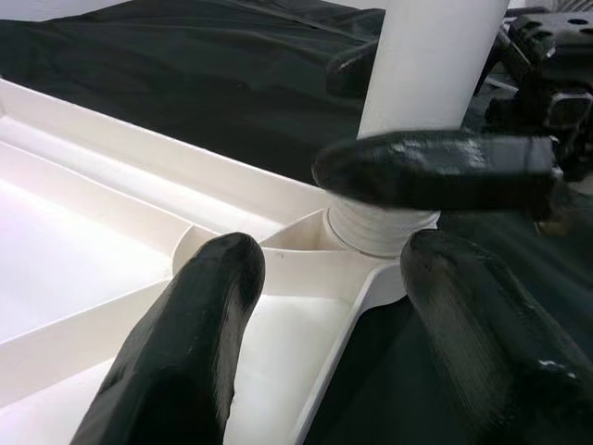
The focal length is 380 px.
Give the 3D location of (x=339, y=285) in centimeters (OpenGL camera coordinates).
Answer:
(1.9, -3.1, -18.4)

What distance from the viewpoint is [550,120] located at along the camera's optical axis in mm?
120

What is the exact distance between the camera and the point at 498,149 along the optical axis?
10.5cm

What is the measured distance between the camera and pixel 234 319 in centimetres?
7.2

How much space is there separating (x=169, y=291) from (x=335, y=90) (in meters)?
0.167

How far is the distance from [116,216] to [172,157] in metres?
0.054

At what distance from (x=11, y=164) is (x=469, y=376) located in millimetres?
294

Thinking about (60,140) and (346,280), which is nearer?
(346,280)

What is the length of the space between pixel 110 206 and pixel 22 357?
0.098 meters

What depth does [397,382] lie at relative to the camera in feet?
0.521

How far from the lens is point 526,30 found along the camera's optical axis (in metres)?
0.135

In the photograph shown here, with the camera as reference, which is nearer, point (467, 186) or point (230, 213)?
point (467, 186)

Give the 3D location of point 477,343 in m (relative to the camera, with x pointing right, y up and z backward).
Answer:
(0.030, -0.021, -0.064)

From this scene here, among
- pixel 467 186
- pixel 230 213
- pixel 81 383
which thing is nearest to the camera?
pixel 467 186

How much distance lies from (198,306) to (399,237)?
4.47 inches

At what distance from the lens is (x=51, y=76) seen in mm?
414

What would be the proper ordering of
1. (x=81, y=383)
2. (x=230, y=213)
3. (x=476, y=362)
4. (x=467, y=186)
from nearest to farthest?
(x=476, y=362) → (x=467, y=186) → (x=81, y=383) → (x=230, y=213)

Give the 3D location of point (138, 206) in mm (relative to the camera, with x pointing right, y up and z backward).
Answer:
(-89, 8, -207)

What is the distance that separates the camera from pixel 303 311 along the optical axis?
7.23 inches

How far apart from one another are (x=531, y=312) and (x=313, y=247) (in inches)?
5.43

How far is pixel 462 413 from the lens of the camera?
2.70 inches

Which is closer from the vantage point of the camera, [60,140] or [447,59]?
[447,59]

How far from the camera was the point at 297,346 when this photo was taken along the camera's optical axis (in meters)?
0.168
